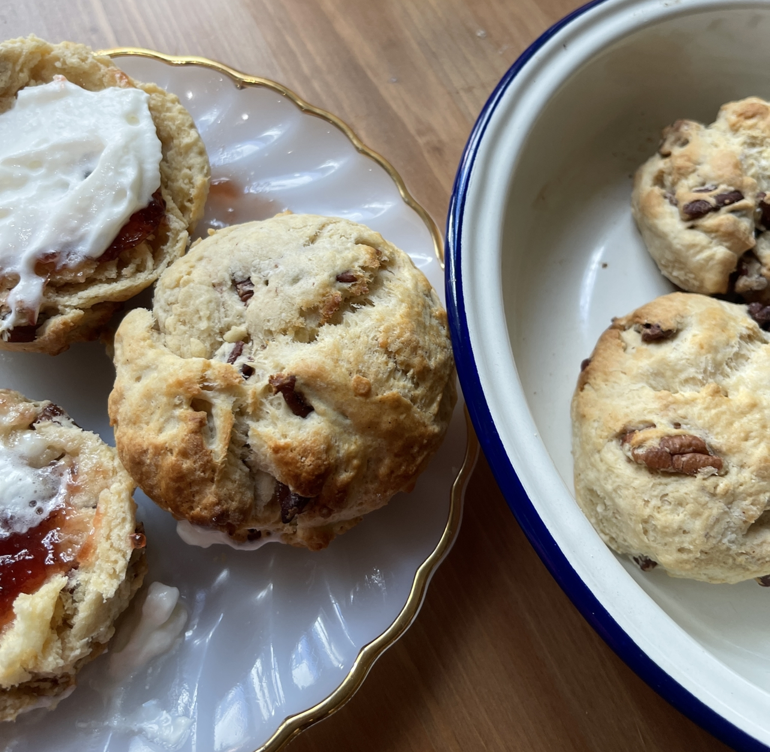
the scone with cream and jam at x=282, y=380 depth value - 17.2 cm
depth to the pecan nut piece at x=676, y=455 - 17.4 cm
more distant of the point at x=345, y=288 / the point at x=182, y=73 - the point at x=182, y=73
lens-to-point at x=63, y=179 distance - 19.0 cm
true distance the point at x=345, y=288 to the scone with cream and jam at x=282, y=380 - 2.5 cm
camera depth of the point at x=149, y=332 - 18.2 cm
